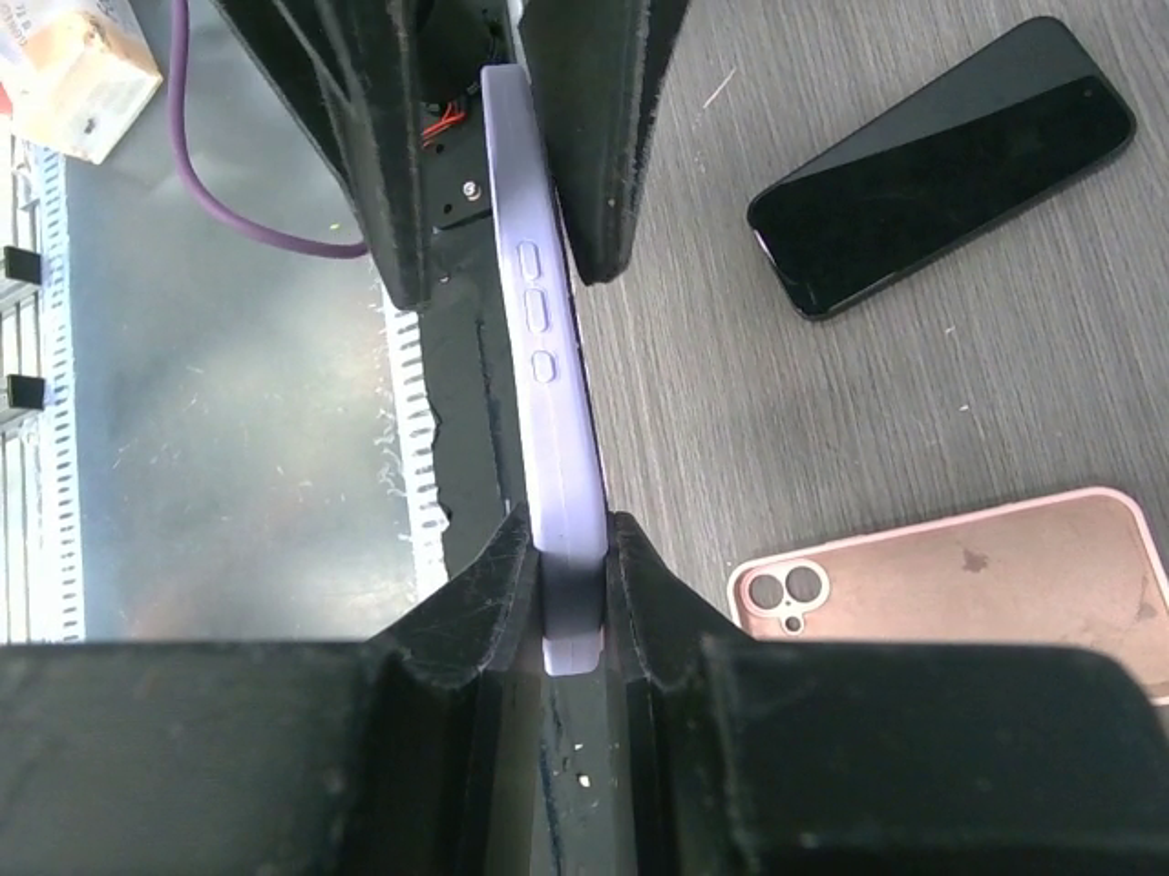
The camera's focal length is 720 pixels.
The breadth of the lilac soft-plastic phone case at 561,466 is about 12 mm.
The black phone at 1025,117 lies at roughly 294 mm from the camera.
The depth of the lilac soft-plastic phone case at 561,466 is 117 mm.
